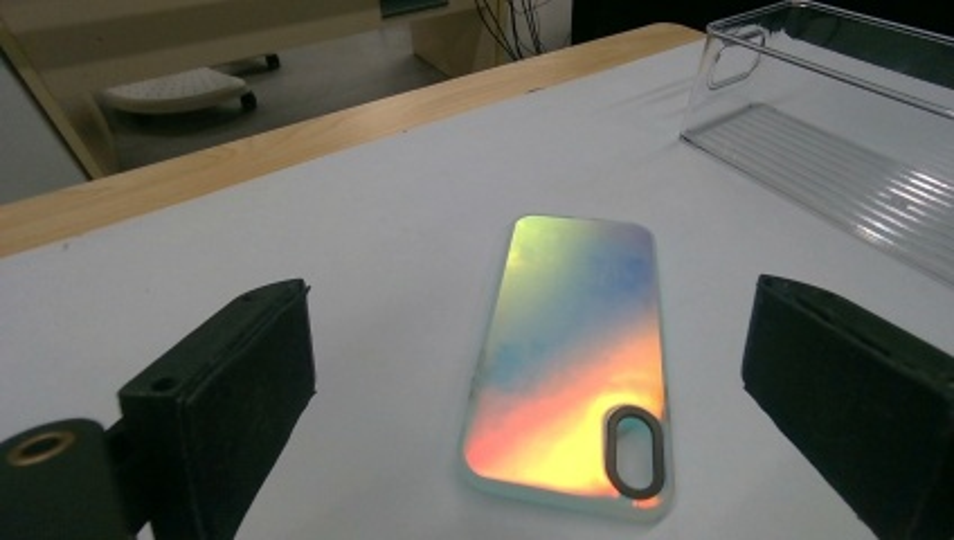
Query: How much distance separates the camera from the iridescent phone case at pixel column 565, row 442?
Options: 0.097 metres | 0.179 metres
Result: 0.179 metres
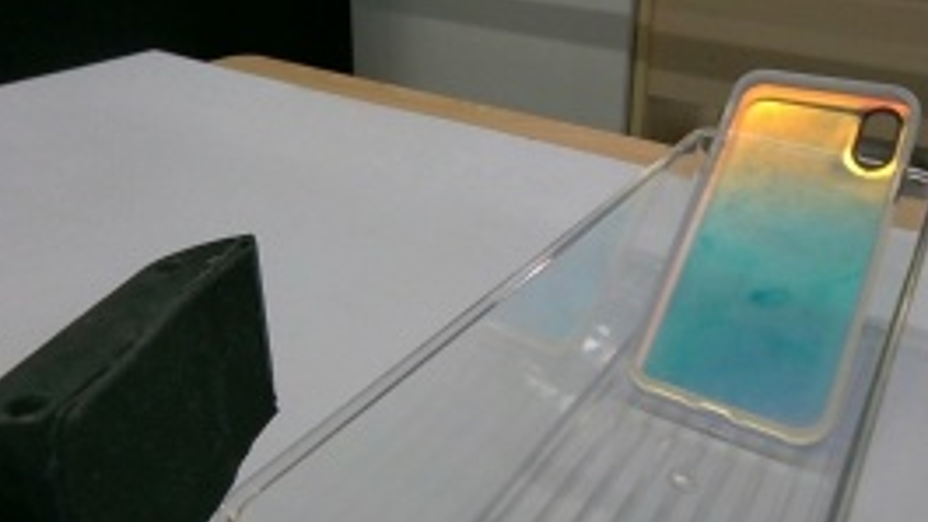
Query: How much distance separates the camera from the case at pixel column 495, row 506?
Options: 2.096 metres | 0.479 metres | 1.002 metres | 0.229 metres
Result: 0.229 metres
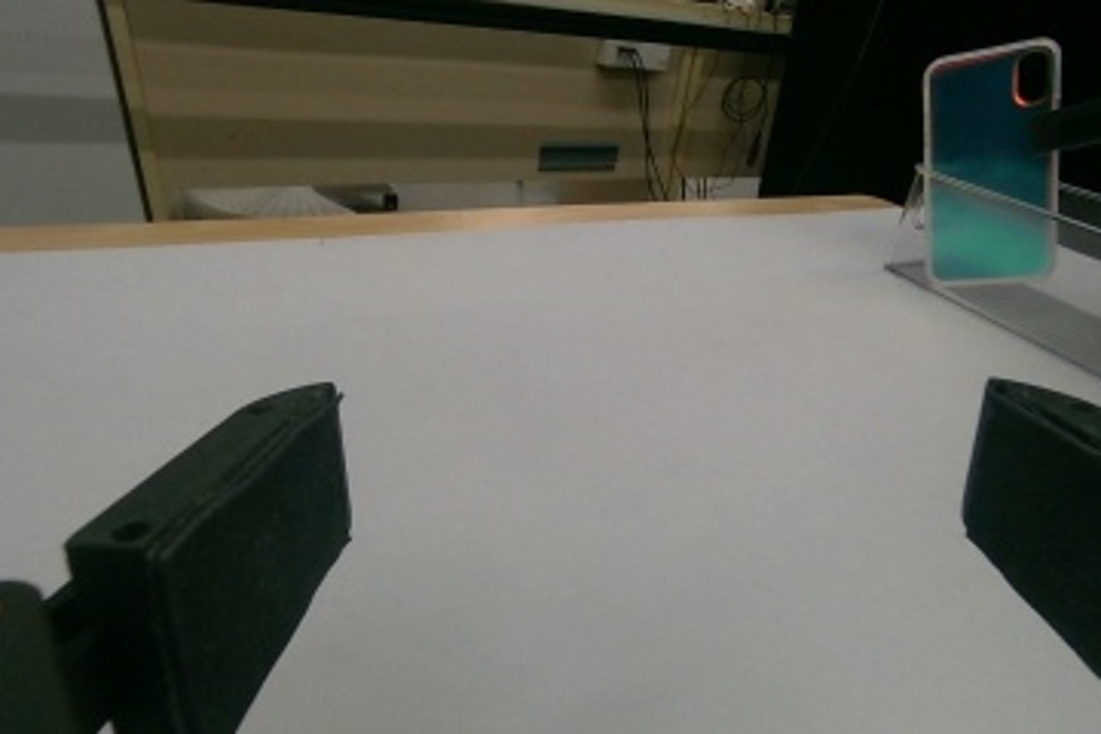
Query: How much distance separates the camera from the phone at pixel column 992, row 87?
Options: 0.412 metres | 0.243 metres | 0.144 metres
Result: 0.412 metres
